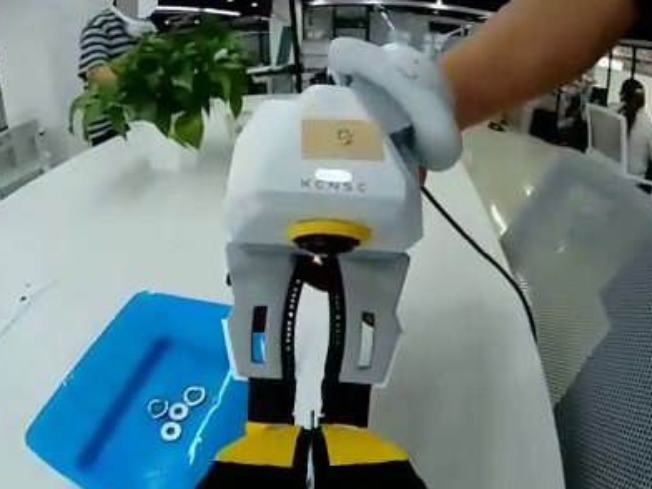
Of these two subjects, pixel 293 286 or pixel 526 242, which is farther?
pixel 526 242

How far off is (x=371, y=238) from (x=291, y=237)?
2.6 centimetres

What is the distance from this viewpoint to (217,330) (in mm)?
265

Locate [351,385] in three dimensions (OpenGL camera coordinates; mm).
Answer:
(12, -64, -152)

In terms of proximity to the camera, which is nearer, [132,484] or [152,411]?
[132,484]

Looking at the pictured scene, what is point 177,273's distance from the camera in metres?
0.38

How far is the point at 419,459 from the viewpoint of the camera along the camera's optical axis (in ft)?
0.65

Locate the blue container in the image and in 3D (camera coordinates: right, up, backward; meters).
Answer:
[122, 375], at (-0.166, -0.105, -0.237)

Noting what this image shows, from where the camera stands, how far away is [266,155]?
0.10m

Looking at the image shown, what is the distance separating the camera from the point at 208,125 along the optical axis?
1095 millimetres

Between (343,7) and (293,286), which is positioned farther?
(343,7)

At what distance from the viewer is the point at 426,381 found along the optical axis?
0.26m

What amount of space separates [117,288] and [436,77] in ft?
1.28

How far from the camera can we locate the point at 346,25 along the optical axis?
5.37 metres

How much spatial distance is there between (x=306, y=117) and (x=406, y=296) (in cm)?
27.5

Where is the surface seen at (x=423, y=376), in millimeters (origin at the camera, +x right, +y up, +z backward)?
(79, -105, -260)

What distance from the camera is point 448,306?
0.33 m

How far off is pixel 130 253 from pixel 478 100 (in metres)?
0.43
